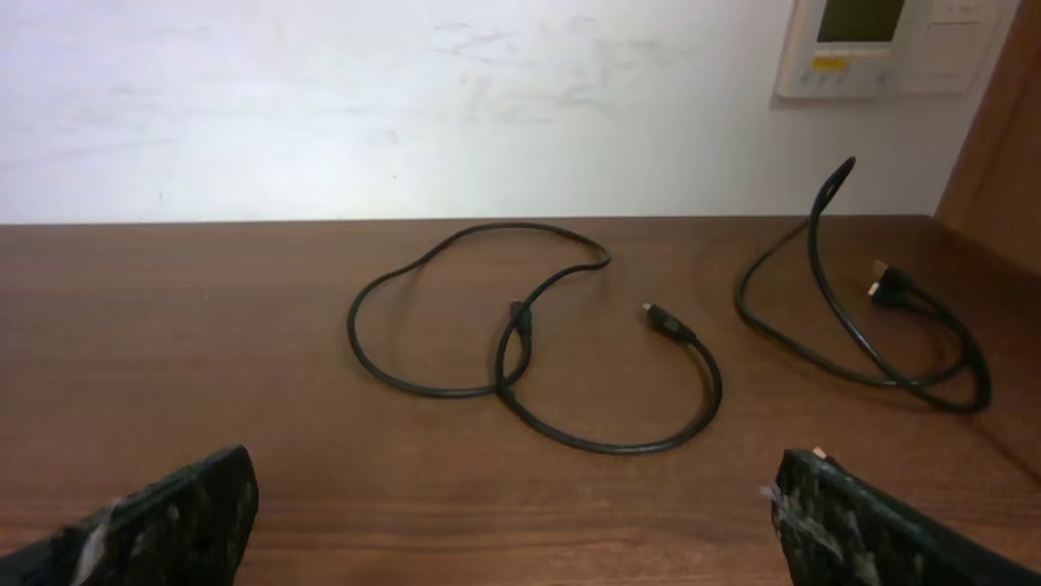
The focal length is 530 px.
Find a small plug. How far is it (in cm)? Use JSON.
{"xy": [667, 324], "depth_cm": 41.7}
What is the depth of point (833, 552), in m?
0.079
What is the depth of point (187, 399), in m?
0.353
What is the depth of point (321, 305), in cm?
45.7
